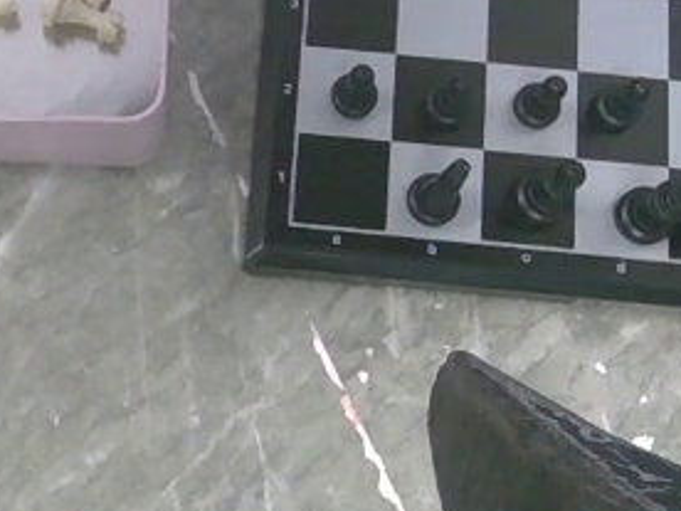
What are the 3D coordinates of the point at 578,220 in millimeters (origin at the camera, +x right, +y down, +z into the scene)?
(78, -12, 375)

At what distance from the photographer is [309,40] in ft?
1.223

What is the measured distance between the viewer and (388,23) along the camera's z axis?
1.241ft

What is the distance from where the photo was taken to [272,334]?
36.7 centimetres

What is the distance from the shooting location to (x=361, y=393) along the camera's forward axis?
1.209ft

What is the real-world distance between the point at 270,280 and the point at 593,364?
4.48 inches

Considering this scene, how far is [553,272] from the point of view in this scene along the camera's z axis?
0.371m

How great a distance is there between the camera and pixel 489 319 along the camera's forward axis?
381 millimetres

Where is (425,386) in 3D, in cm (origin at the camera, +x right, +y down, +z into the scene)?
(2.7, 4.4, 37.3)

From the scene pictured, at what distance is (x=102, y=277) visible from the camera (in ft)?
1.185

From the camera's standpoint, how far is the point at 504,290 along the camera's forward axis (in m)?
0.369

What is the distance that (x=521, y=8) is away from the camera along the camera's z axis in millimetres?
387

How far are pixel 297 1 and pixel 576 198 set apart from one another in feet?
0.382

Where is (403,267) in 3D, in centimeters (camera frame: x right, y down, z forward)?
(1.9, 0.4, 36.3)

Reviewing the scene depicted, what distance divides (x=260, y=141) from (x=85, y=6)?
3.13 inches

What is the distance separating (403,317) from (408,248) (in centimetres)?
2.7
